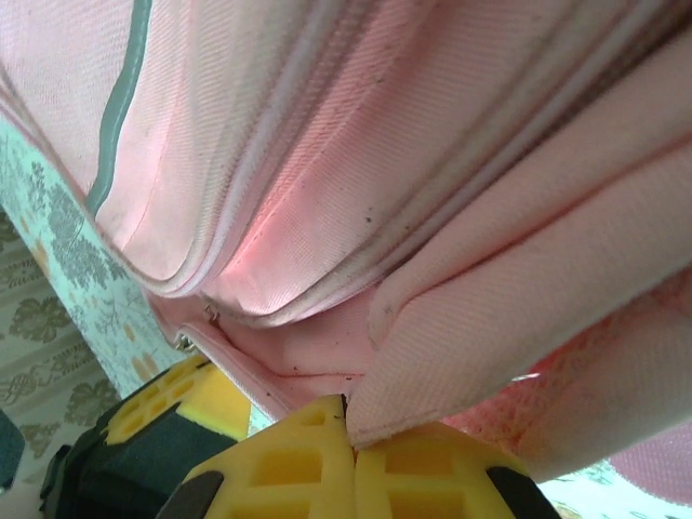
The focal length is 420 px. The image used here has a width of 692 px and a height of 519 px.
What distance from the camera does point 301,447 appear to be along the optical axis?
71 millimetres

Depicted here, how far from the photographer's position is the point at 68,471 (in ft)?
0.58

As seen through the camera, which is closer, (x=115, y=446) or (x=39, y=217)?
(x=115, y=446)

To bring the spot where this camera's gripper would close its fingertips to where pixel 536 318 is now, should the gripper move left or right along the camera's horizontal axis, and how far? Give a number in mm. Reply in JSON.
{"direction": "right", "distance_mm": 30}

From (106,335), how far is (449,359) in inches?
20.00

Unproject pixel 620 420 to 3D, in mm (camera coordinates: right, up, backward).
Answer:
(53, -31, -81)

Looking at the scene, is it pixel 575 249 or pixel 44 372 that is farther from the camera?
pixel 44 372

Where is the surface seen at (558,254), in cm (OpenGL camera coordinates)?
(3.5, 0.1, -7.0)

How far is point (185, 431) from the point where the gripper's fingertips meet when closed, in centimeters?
11.2

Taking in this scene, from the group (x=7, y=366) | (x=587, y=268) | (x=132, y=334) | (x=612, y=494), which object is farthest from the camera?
(x=7, y=366)

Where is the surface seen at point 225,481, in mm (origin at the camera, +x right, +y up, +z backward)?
(-18, -32, -60)

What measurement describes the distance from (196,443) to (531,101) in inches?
6.91

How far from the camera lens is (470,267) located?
0.08m

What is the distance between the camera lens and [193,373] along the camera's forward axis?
0.20 meters

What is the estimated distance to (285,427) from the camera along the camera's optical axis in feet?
0.25

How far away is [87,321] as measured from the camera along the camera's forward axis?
1.659 feet

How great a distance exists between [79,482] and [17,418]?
51.5 cm

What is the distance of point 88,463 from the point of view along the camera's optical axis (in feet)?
0.57

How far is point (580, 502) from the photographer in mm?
164

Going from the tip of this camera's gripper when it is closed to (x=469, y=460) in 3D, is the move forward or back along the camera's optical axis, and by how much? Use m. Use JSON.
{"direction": "back", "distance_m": 0.029}

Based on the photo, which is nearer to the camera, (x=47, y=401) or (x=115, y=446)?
(x=115, y=446)

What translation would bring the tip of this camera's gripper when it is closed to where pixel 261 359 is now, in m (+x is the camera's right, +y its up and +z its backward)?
(-0.033, -0.001, -0.059)

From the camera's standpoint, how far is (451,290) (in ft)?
0.26

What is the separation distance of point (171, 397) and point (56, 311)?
0.55 metres

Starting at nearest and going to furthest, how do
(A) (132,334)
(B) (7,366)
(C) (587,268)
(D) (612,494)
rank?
1. (C) (587,268)
2. (D) (612,494)
3. (A) (132,334)
4. (B) (7,366)

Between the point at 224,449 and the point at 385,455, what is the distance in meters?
0.14

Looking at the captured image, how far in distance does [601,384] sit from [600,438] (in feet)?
0.04
